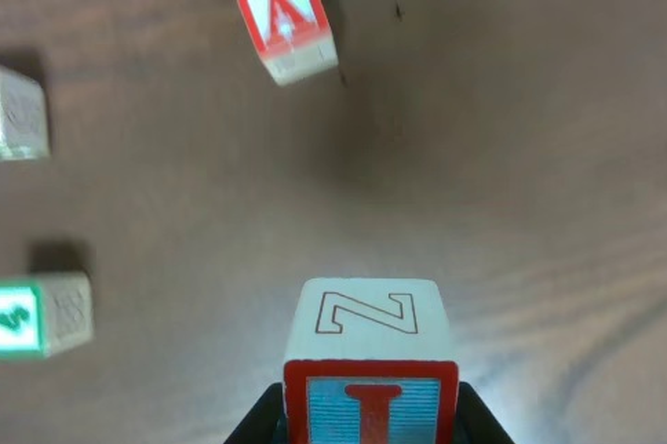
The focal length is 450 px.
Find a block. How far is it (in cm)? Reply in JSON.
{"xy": [371, 370], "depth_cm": 7.6}
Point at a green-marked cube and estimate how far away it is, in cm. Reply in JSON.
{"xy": [28, 312], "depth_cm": 17.5}
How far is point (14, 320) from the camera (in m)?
0.18
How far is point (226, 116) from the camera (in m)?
0.20
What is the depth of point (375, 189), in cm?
20.1
